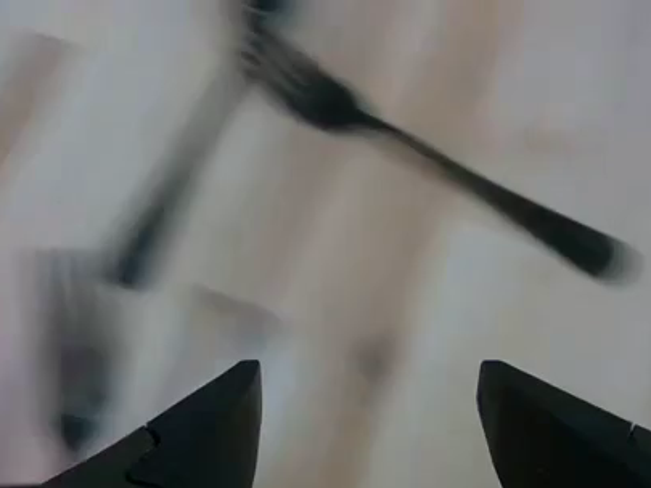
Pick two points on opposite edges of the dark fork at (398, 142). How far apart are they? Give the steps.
Actual size ≈ 17.5 cm
Edge pixels: (250, 53), (619, 276)
Apparent size = √((619 − 250)² + (276 − 53)²) = 431 px
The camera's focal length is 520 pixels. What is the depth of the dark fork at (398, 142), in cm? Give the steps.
Depth = focal length × actual size ÷ apparent size = 520 × 17.5 ÷ 431 = 21.1 cm
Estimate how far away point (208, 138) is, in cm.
21.2
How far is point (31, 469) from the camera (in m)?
0.176
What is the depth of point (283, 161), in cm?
20.9
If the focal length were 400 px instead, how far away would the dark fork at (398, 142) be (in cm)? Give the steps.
Depth = focal length × actual size ÷ apparent size = 400 × 17.5 ÷ 431 = 16.2 cm
